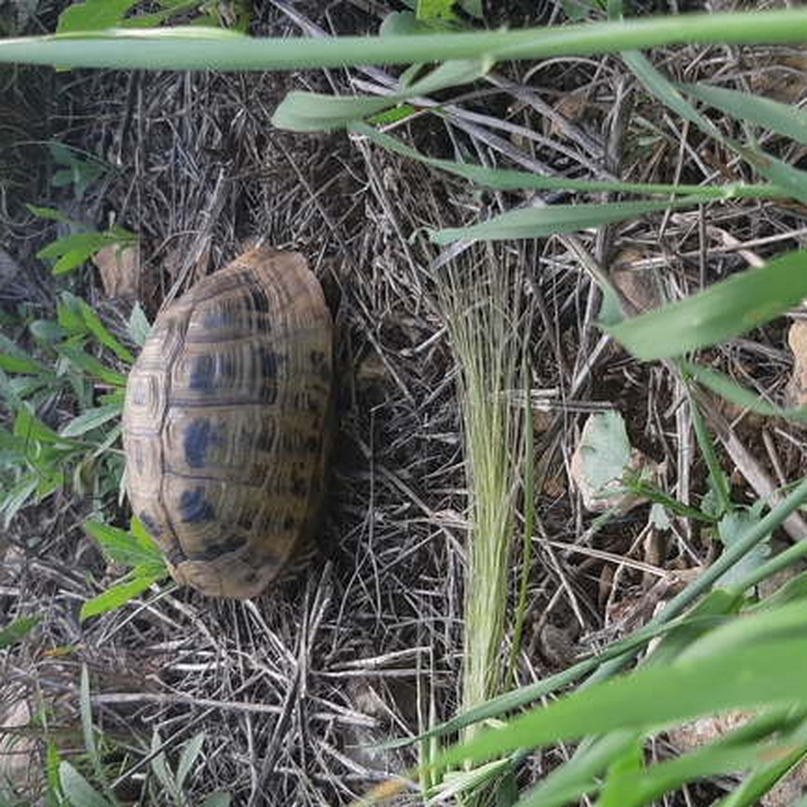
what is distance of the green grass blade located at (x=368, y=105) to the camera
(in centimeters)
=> Estimated at 50.8cm.
